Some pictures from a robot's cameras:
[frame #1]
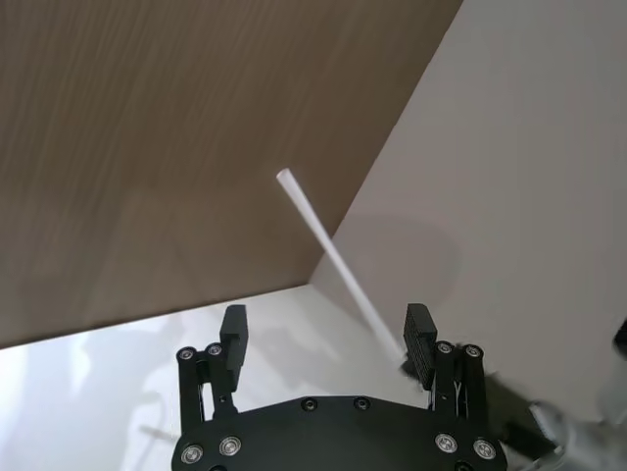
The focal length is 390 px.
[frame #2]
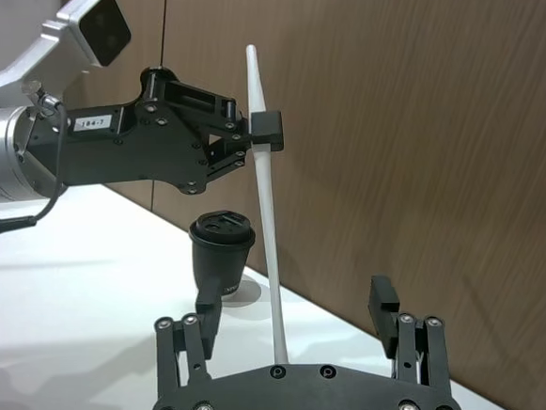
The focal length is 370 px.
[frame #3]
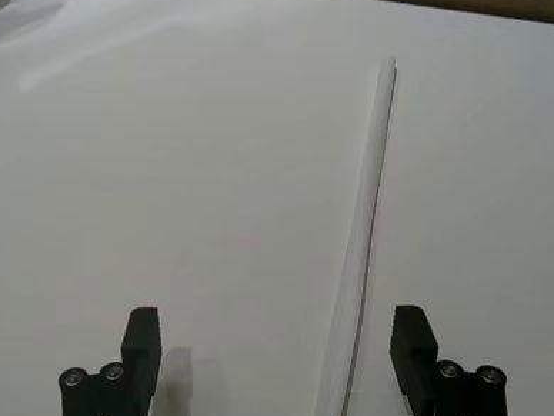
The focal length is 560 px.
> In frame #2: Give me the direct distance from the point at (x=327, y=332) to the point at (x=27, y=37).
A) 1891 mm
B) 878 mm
B
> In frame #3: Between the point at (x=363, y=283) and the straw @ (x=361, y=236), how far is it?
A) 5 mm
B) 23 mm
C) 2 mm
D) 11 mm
B
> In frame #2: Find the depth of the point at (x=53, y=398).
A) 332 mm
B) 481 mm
A
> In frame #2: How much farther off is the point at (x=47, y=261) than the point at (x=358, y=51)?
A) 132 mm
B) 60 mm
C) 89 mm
C
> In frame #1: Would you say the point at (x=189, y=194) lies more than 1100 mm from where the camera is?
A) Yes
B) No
B
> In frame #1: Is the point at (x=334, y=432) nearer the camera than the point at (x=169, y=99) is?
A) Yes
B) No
A
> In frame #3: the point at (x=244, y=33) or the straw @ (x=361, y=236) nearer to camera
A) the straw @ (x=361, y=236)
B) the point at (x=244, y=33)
A
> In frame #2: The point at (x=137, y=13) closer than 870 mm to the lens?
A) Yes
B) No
A
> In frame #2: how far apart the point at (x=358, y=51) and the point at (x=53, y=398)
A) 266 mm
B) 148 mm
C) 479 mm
C
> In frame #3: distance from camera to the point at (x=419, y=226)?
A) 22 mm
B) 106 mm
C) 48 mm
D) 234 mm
D
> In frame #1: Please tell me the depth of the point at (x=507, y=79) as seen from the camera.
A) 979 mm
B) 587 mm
B
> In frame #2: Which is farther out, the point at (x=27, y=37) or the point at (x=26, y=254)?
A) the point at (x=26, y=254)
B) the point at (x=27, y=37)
B
